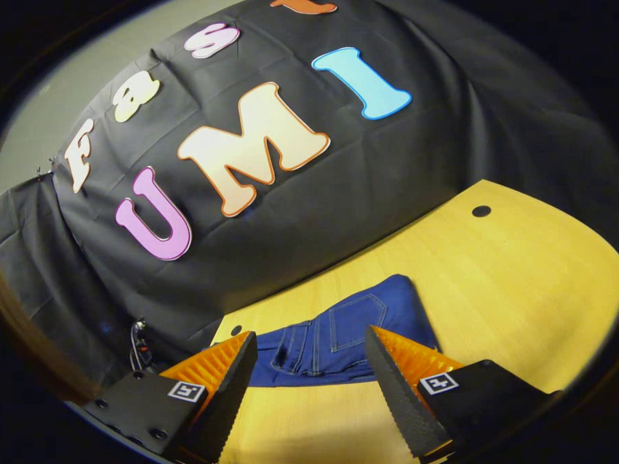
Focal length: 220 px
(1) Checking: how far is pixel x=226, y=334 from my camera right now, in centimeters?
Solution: About 65.6 centimeters.
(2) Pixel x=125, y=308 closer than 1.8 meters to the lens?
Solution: Yep.
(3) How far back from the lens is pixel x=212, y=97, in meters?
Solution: The camera is 0.516 meters from pixel x=212, y=97.
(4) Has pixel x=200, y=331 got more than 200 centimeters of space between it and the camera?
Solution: Nope.
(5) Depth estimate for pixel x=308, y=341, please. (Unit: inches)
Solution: It's 15.3 inches away.
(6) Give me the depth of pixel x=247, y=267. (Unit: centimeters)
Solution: Somewhere near 67.4 centimeters.
